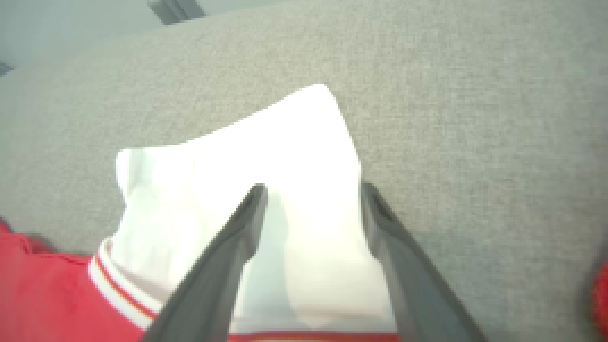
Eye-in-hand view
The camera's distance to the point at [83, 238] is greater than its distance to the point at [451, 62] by 0.8 inches.
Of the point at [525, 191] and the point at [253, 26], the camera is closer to the point at [525, 191].
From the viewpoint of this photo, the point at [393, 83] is 4.4 inches away.
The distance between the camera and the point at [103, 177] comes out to 5.5 inches.
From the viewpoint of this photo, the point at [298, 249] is 3.7 inches away.
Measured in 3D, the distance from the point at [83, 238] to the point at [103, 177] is 1.5 inches.
